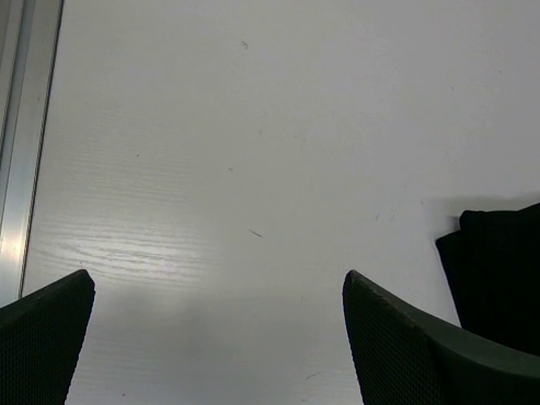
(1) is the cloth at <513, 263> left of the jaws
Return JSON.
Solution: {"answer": false}
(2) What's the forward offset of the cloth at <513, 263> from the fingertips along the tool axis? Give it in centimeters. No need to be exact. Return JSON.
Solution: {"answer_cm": 15}
